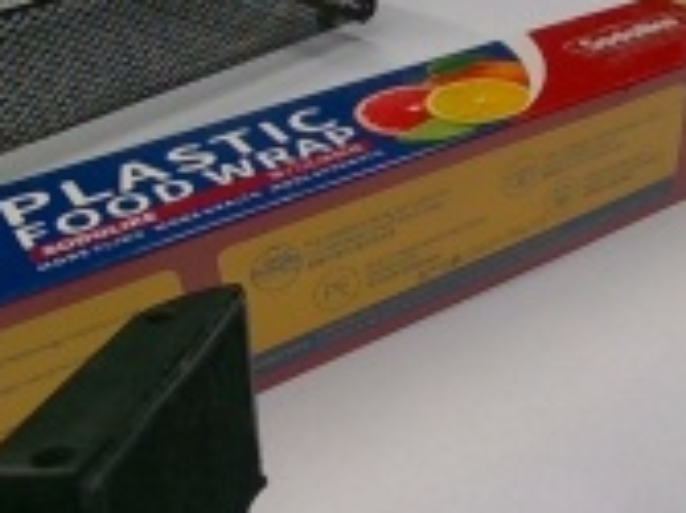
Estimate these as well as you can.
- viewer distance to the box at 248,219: 21.4 centimetres
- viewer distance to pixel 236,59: 40.7 centimetres
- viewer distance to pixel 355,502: 20.7 centimetres
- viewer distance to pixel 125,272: 20.5 centimetres
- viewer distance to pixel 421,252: 24.7 centimetres
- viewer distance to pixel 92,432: 7.2 centimetres
